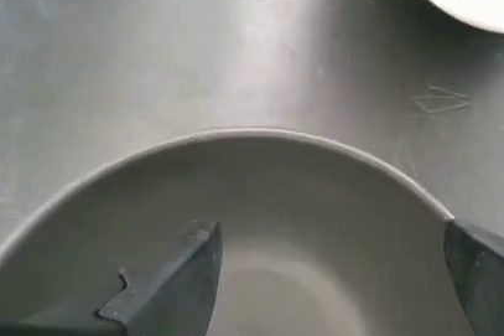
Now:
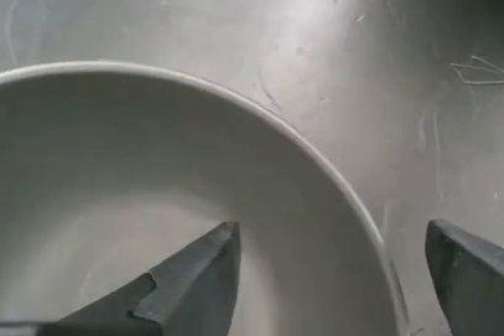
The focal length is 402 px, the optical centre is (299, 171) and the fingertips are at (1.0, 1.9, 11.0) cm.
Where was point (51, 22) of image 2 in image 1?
[24, 128]
